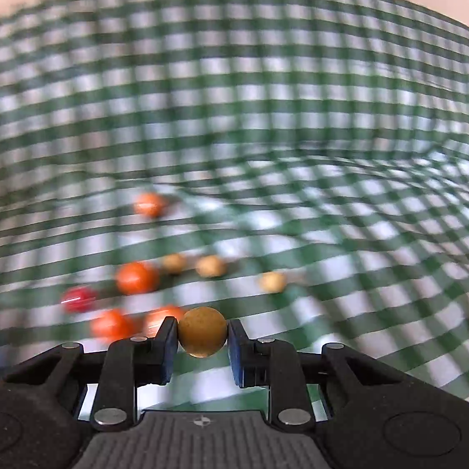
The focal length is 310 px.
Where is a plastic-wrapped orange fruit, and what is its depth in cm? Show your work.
Location: (138, 276)
Edges: (116, 279), (157, 275)
Size in the image = sqrt((157 - 116)^2 + (279 - 275)^2) = 41 px
True size ≈ 4.7 cm
Distance from the camera = focal length * true size / size in the image = 310 * 4.7 / 41 = 35.5 cm
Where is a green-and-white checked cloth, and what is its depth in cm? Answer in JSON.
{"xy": [309, 120], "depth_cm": 54.1}
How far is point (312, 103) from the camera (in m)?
0.527
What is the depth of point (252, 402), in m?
0.238
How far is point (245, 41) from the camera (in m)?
0.482
